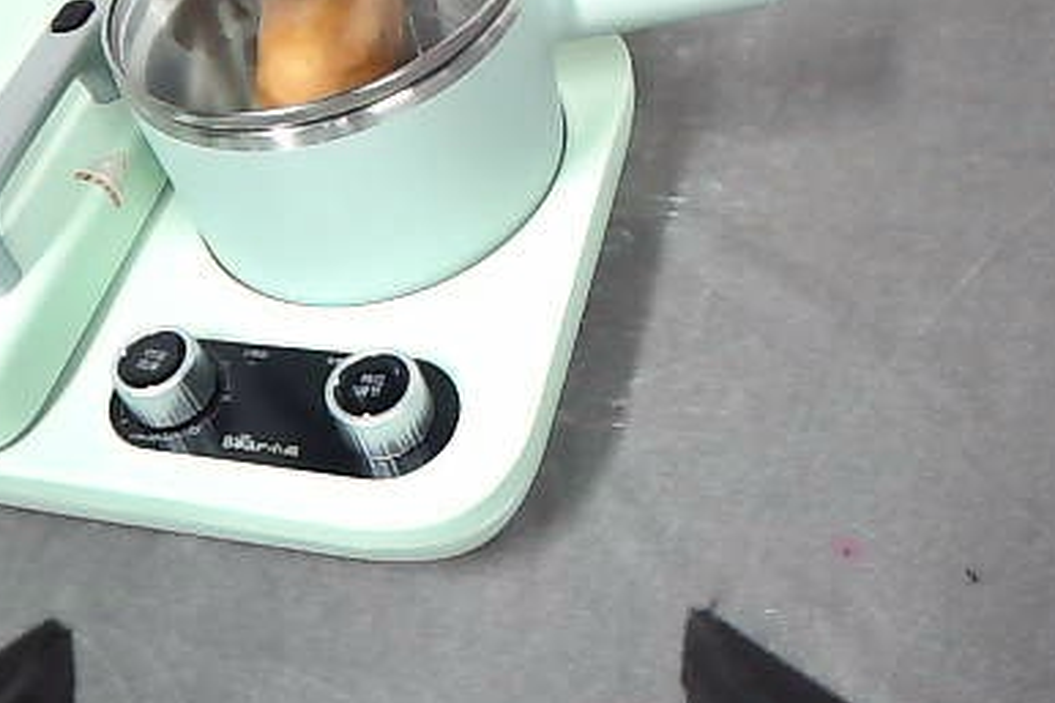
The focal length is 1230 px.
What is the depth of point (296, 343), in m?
0.452
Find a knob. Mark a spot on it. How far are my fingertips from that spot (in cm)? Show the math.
Where the fingertips would meet: pixel (381, 658), depth ~ 12.3 cm
Knob: pixel (165, 378), depth ~ 43.1 cm
Ahead = object depth - fingertip depth = 43.1 - 12.3 = 30.8 cm
Right of the fingertips ~ -7.3 cm
Down from the fingertips ~ -2.4 cm
Total distance = sqrt(ahead**2 + right**2 + down**2) = sqrt(30.8**2 + (-7.3)**2 + (-2.4)**2) = 31.7 cm
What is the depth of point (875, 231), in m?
0.483
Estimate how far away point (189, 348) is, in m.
0.437
